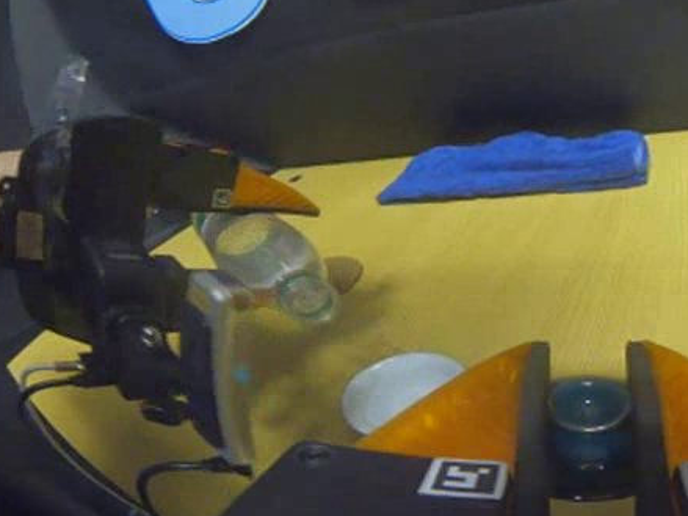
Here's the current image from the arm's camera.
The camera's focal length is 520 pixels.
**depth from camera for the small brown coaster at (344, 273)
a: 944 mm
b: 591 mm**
b

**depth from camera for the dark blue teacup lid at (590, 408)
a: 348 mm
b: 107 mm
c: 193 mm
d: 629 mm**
b

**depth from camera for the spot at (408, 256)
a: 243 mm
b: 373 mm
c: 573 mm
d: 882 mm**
c

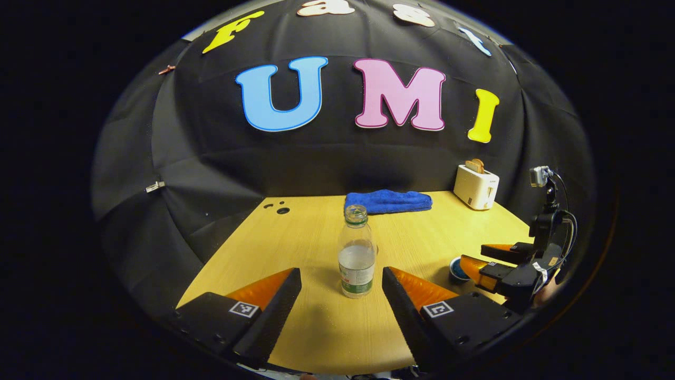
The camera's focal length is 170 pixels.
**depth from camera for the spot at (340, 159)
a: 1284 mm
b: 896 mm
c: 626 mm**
c

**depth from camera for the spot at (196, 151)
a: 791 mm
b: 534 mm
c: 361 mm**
b

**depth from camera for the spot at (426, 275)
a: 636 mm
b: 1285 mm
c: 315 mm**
c

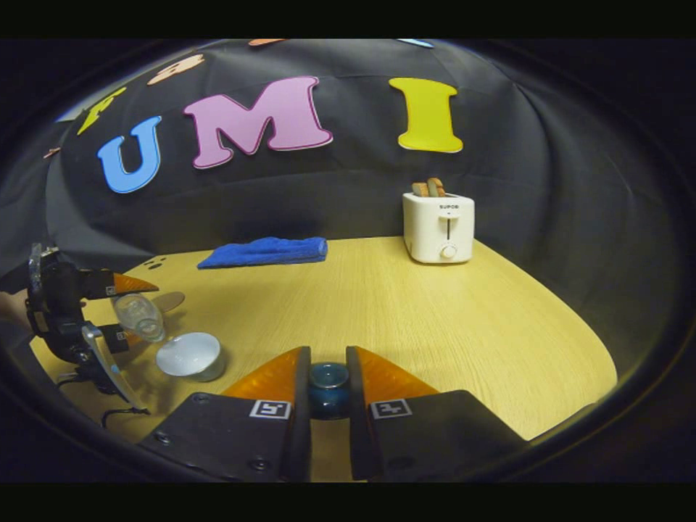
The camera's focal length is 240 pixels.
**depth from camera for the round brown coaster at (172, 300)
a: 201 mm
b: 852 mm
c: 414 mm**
c

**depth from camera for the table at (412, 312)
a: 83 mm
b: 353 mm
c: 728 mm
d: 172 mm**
b

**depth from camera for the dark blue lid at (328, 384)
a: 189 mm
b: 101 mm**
b

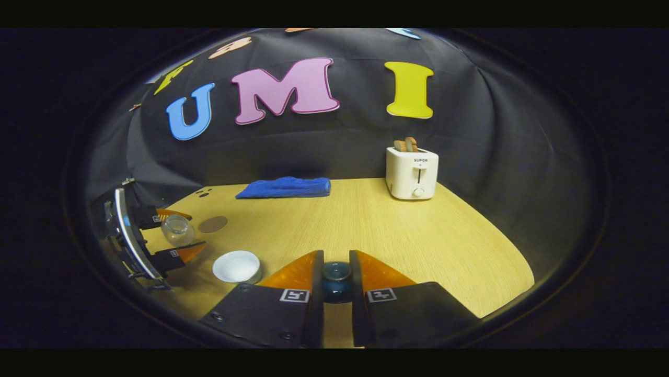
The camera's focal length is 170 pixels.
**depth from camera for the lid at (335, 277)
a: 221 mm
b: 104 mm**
b

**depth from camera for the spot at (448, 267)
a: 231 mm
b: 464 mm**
a

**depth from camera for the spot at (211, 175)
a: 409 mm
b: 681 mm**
b

